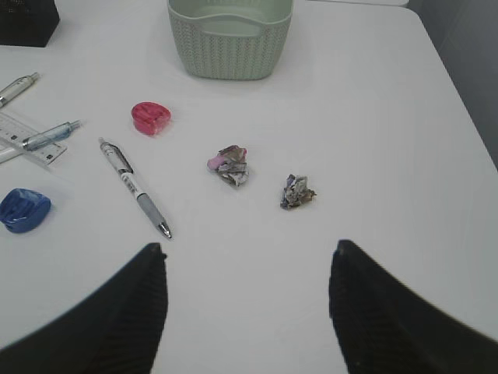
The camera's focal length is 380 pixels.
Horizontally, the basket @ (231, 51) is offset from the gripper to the left.
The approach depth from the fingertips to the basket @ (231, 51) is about 0.380 meters.
